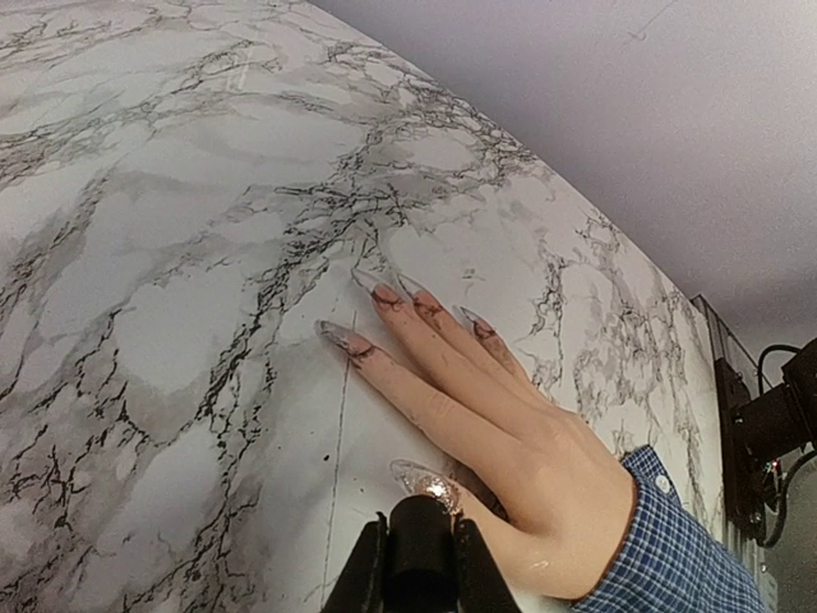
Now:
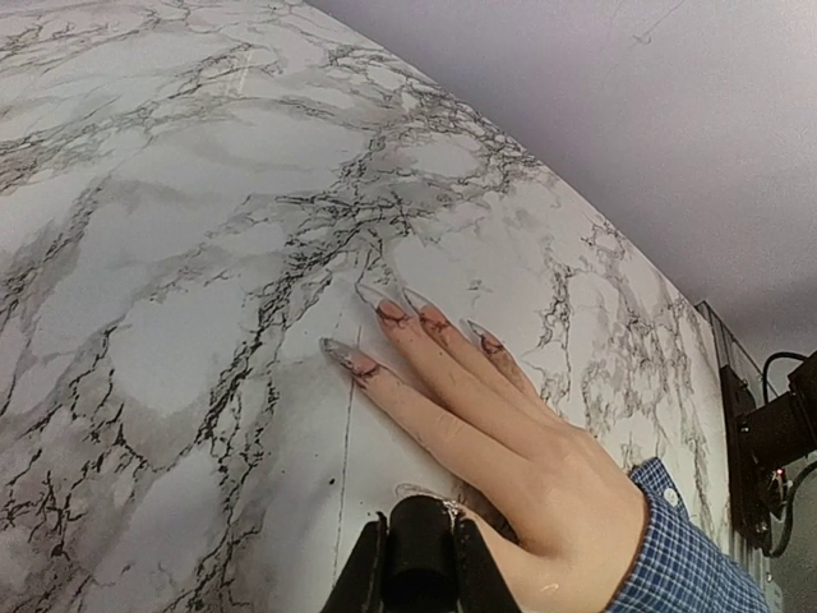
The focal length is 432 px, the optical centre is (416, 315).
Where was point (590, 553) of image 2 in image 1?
[579, 532]
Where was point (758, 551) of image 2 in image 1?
[752, 541]
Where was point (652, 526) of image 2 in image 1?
[641, 508]
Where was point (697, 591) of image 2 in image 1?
[686, 573]
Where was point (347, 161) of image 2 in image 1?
[345, 154]
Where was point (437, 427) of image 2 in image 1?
[429, 406]
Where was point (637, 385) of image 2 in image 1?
[630, 373]
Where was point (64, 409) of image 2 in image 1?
[70, 387]
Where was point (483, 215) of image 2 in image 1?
[477, 207]
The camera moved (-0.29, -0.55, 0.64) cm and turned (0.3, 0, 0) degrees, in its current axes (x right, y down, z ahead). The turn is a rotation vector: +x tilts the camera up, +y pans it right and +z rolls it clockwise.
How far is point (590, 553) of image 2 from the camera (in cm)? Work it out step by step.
Match in image 1: (579, 532)
Lens distortion: too large to triangulate
Depth ≈ 13.4 cm
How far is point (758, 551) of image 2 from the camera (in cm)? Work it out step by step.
Match in image 1: (752, 541)
Lens distortion: too large to triangulate
Depth ≈ 24.4 cm
